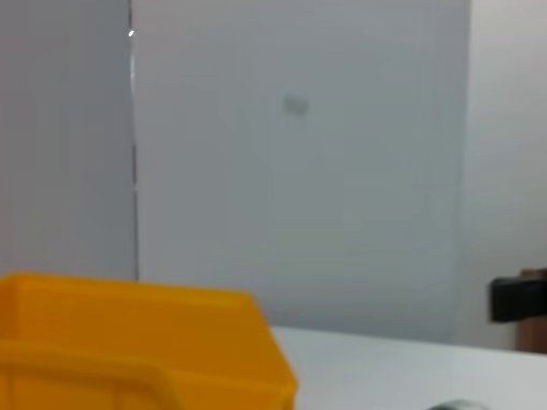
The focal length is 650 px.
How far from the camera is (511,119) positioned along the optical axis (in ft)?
7.412

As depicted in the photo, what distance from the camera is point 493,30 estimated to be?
2.216 meters

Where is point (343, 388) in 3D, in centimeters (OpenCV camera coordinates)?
(6.3, 16.3, 57.5)

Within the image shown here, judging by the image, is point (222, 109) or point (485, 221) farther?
point (485, 221)

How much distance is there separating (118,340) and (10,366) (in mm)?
128

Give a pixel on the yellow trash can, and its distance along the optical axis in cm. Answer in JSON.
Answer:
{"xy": [95, 374], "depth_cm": 31.3}

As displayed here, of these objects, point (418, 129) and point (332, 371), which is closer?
point (332, 371)

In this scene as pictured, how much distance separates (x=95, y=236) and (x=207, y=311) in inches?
13.06

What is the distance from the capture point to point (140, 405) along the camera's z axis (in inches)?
12.20

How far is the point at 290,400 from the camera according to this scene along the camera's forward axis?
16.41 inches

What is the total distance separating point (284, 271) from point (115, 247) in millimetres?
208

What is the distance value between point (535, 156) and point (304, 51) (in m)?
1.725

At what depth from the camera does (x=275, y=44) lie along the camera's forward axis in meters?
0.780

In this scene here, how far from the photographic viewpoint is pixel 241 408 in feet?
1.395

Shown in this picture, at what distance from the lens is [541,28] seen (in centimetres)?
219.7

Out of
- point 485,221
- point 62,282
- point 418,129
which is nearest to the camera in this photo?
point 62,282

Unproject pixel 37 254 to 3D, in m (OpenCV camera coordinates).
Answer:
(-0.225, 0.048, 0.622)

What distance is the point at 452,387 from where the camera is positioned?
22.82 inches
